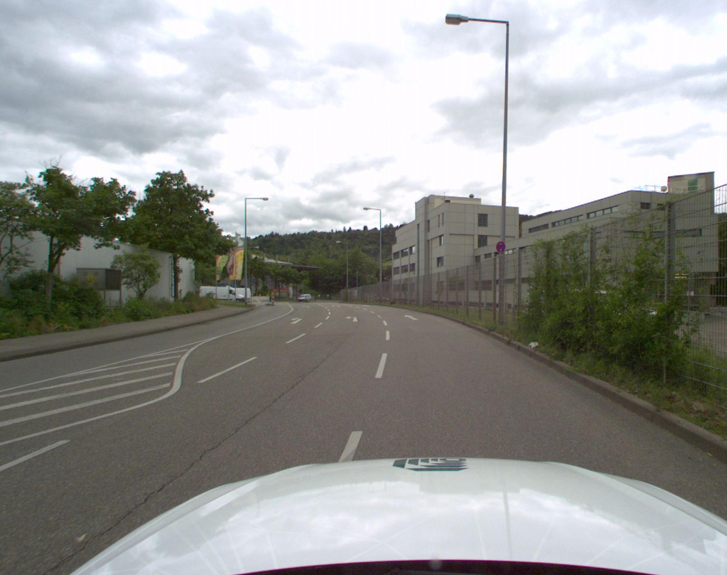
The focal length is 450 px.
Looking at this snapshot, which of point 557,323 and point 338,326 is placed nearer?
point 557,323

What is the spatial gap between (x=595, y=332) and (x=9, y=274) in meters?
20.3

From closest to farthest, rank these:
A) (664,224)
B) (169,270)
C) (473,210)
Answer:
(664,224), (169,270), (473,210)

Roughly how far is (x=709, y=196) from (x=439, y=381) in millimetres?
4677

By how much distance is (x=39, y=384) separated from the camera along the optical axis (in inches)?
353

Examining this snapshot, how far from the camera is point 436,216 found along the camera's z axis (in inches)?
2974

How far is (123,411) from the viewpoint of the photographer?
21.3ft

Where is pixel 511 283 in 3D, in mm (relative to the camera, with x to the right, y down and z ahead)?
(4875, -138, 14024)

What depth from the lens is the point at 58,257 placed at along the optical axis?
67.9 feet

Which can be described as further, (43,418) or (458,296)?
(458,296)

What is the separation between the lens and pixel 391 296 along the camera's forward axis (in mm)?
48292

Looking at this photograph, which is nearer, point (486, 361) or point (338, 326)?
point (486, 361)

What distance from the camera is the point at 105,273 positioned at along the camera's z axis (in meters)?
25.8

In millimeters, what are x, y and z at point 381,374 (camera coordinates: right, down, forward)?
(395, 1574, 8242)

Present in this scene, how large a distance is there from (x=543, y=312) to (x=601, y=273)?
3.24 metres

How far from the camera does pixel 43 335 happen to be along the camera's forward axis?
18.1 meters

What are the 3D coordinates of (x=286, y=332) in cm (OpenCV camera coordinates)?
(-289, 178, 1842)

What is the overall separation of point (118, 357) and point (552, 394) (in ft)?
35.9

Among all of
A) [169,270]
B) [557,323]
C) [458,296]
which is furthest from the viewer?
[169,270]

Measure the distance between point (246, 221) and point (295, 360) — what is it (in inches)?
1603

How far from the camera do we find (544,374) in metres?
7.57

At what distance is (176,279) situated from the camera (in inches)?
1399

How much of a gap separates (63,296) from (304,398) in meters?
18.7
